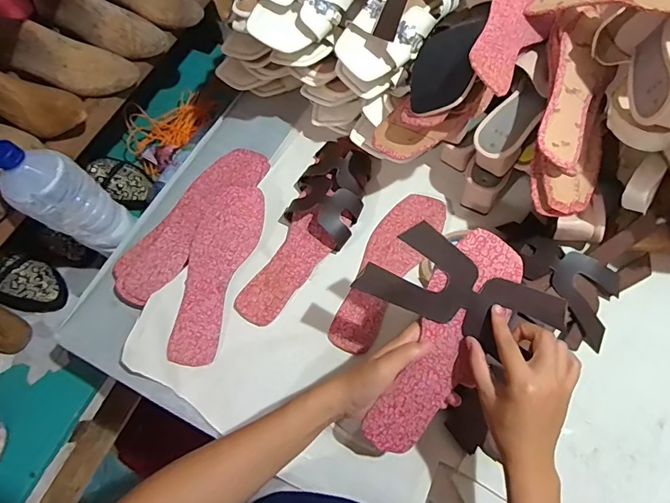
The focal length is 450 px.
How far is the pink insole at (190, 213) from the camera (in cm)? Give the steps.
Edge pixels: (260, 153), (120, 299)
Real size ≈ 28.3 cm
Size in pixels = √((260 - 120)² + (299 - 153)²) = 202 px
Distance from the camera = focal length · real size / size in pixels = 450 · 28.3 / 202 = 63.0 cm
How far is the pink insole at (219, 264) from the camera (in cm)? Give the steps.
Edge pixels: (247, 188), (179, 365)
Real size ≈ 25.1 cm
Size in pixels = √((247 - 179)² + (365 - 188)²) = 190 px
Distance from the camera = focal length · real size / size in pixels = 450 · 25.1 / 190 = 59.4 cm
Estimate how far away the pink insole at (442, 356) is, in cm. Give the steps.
Edge pixels: (497, 235), (394, 452)
Real size ≈ 23.9 cm
Size in pixels = √((497 - 394)² + (452 - 235)²) = 240 px
Distance from the camera = focal length · real size / size in pixels = 450 · 23.9 / 240 = 44.8 cm
